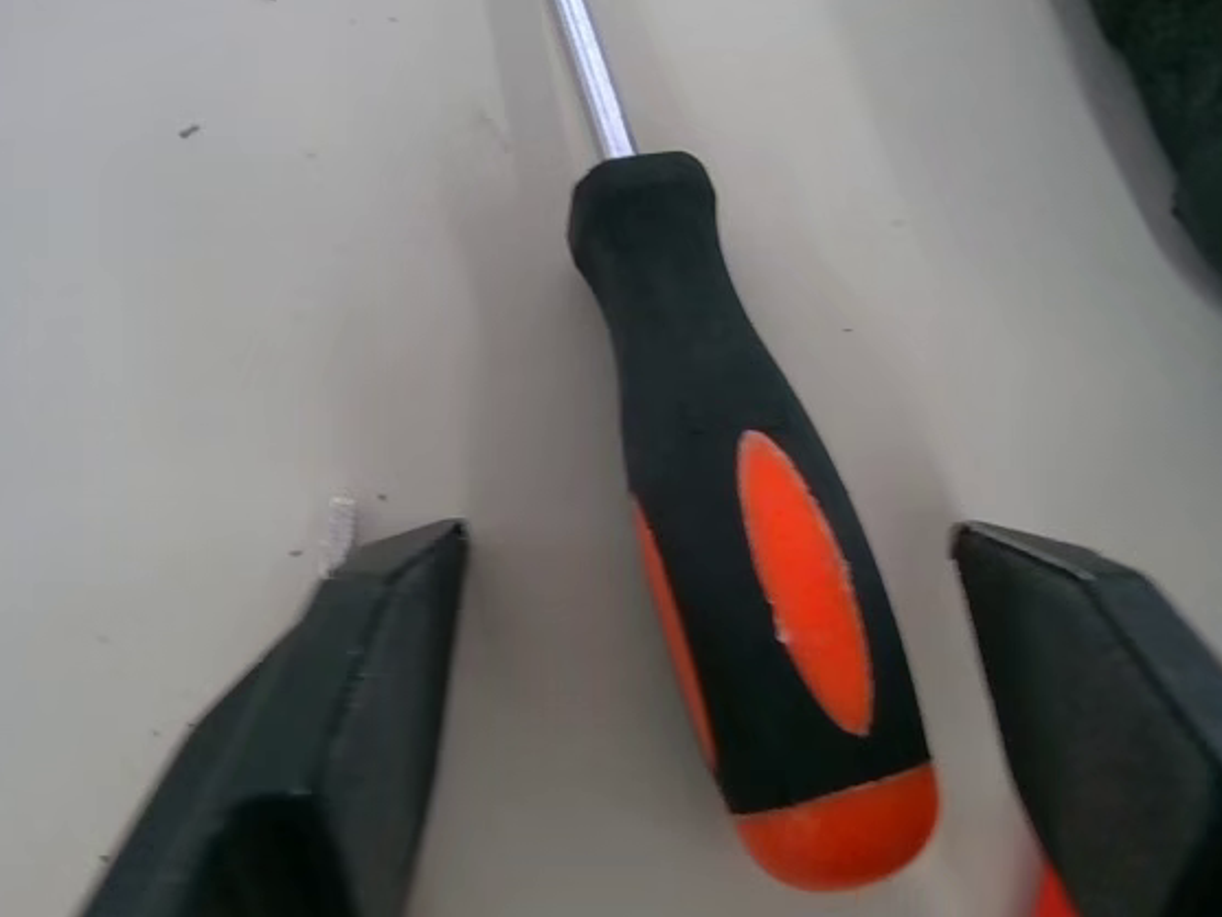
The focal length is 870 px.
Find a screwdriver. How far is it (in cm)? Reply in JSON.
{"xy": [788, 659], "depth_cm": 8.6}
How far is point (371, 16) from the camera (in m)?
0.122
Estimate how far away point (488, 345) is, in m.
0.112
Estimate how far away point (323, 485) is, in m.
0.105
